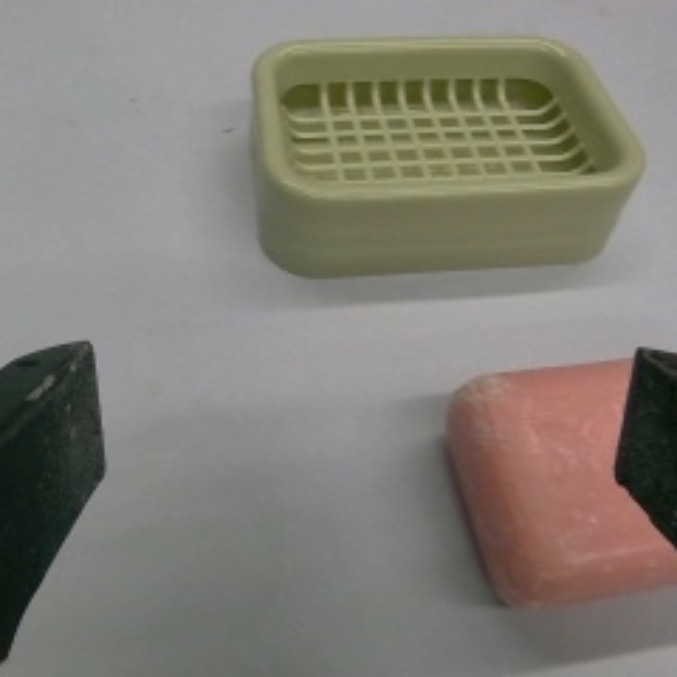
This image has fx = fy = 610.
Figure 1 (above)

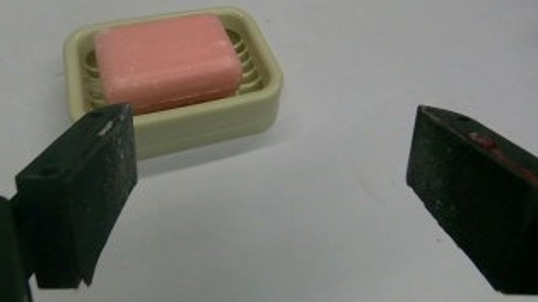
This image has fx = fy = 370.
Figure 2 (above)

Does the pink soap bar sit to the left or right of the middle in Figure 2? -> left
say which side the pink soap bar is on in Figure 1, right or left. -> right
